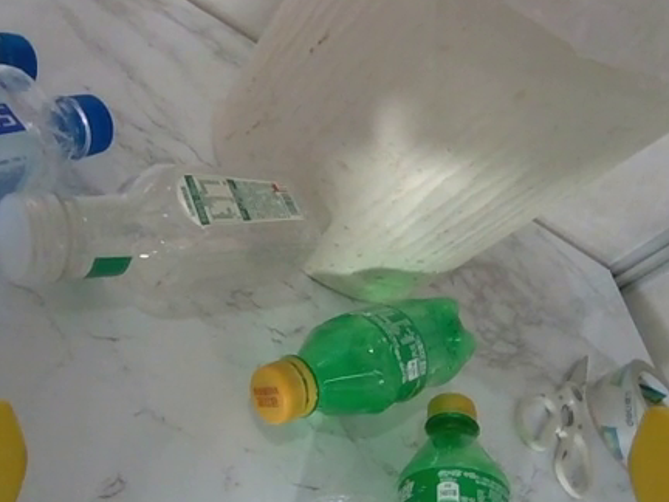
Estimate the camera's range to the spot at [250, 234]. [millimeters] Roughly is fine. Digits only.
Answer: 315
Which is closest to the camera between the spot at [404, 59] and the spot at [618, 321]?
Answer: spot at [404, 59]
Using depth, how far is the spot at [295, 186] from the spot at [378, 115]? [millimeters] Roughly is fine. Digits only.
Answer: 75
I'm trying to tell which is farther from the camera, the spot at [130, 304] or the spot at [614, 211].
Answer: spot at [614, 211]
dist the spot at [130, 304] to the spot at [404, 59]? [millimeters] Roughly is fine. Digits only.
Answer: 189
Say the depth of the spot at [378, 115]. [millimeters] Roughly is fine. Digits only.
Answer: 331
